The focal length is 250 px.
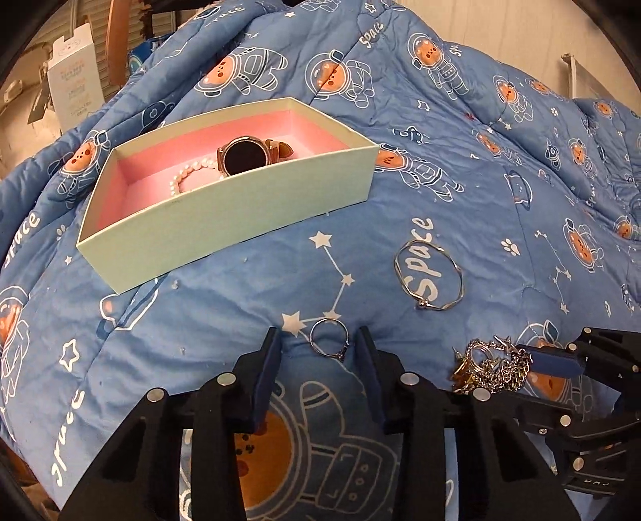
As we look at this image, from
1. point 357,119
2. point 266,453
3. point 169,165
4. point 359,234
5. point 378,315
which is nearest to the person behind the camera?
point 266,453

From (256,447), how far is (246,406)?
3.3cm

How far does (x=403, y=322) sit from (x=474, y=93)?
45.0 centimetres

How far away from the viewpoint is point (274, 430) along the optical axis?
8.6 centimetres

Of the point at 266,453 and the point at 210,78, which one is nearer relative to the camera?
the point at 266,453

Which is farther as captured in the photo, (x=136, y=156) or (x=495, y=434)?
(x=136, y=156)

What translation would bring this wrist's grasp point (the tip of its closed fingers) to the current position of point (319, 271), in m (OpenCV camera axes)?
(0.000, -0.034, 0.008)

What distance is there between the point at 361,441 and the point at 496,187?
29.3 centimetres

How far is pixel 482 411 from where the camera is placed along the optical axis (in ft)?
0.181

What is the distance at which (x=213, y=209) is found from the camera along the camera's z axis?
12.1cm

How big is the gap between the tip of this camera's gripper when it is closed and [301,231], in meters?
0.066

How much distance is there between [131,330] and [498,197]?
0.346 m

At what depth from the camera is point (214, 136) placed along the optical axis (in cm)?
21.2

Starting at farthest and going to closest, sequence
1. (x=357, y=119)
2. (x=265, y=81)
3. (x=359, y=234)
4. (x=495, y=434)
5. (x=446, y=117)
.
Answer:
1. (x=446, y=117)
2. (x=357, y=119)
3. (x=265, y=81)
4. (x=359, y=234)
5. (x=495, y=434)

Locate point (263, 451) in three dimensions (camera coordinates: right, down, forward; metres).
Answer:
(-0.023, 0.075, 0.079)

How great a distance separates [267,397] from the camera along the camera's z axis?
8.0cm

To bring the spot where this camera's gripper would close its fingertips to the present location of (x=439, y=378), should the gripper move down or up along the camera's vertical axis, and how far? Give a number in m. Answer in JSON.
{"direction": "down", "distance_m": 0.020}

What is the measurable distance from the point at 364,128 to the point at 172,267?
284 mm

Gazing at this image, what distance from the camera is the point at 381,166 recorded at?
0.710ft

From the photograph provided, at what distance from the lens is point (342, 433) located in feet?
0.286

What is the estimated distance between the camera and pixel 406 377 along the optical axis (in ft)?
0.254

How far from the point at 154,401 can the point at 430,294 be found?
146 mm

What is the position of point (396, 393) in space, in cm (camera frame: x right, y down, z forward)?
(2.6, 4.1, 7.2)

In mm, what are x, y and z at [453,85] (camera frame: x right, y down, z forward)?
(235, -325, 294)

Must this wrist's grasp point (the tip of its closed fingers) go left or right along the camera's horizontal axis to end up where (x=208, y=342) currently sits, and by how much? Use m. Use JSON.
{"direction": "left", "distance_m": 0.055}

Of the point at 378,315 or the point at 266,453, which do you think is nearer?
the point at 266,453

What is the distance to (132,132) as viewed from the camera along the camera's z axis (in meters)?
0.192
